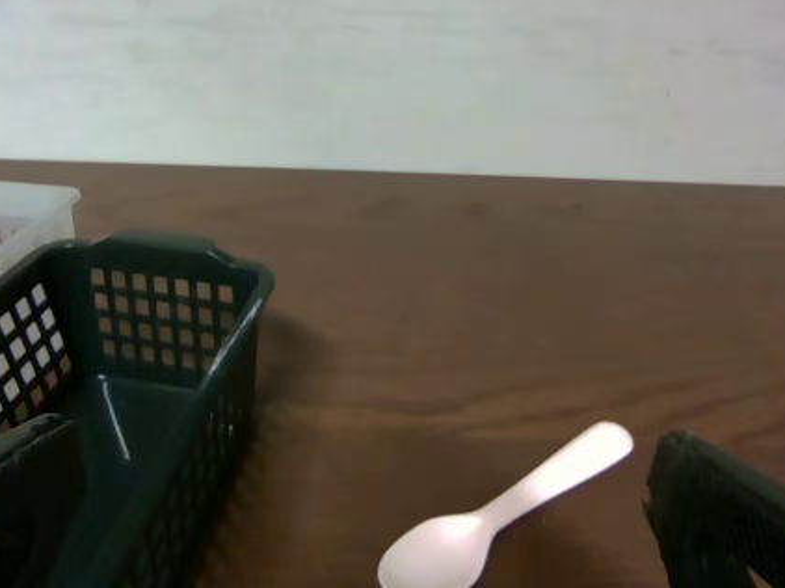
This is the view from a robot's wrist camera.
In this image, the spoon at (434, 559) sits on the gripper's right.
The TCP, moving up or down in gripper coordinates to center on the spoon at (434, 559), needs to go 16 centimeters down.
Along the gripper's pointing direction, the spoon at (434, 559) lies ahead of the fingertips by 11 centimeters.
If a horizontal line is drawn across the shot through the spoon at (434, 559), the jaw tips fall above it.
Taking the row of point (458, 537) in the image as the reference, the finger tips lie above it.
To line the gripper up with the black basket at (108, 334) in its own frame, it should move 14 centimeters to the left and 11 centimeters down.
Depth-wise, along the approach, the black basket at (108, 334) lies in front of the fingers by 21 centimeters.
